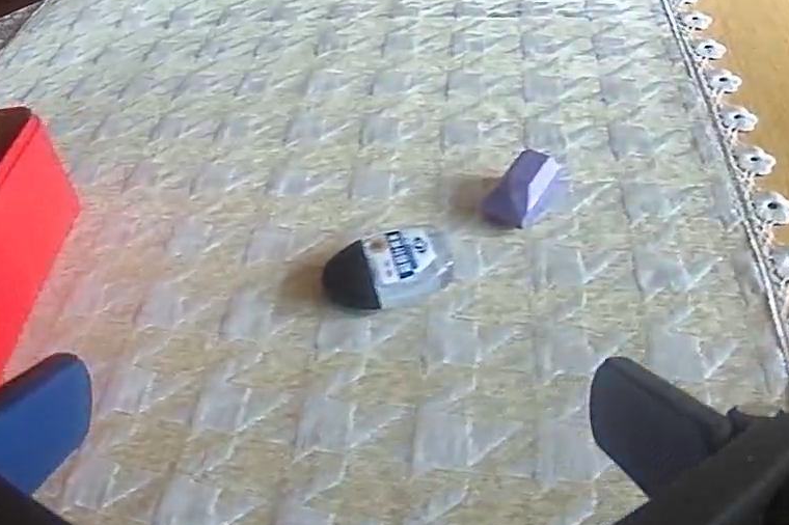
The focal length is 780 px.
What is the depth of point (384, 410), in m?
0.28
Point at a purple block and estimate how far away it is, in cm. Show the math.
Pixel: (513, 202)
Endpoints: (499, 223), (549, 157)
Apparent size = sqrt((549 - 499)**2 + (223 - 157)**2) = 83 px
Real size ~ 3.8 cm
Distance = focal length * real size / apparent size = 780 * 3.8 / 83 = 35.7 cm
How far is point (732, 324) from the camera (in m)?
0.27
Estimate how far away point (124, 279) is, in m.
0.36
